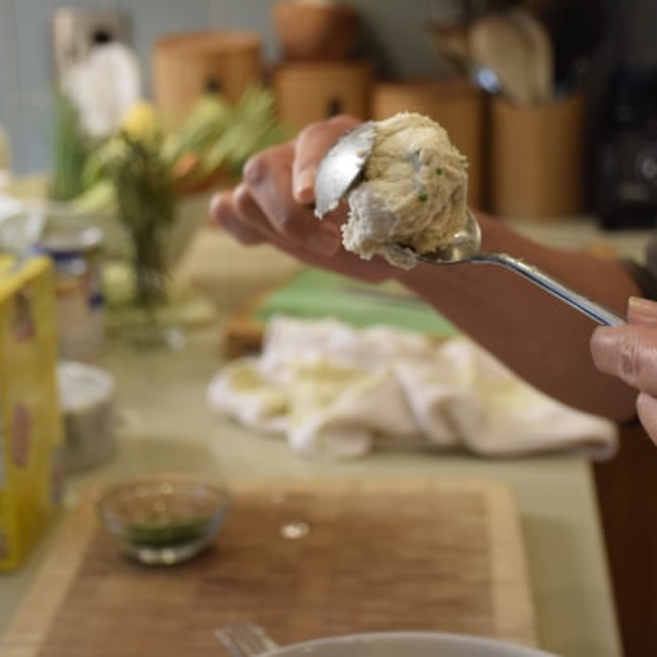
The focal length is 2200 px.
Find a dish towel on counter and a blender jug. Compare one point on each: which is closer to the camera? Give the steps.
Dish towel on counter: pixel (393, 395), depth ≈ 180.3 cm
Blender jug: pixel (649, 66), depth ≈ 261.4 cm
Compare the depths: 180.3 < 261.4
Closer: dish towel on counter
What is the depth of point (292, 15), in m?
2.617
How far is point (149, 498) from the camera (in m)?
1.616
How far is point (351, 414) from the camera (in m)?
1.788
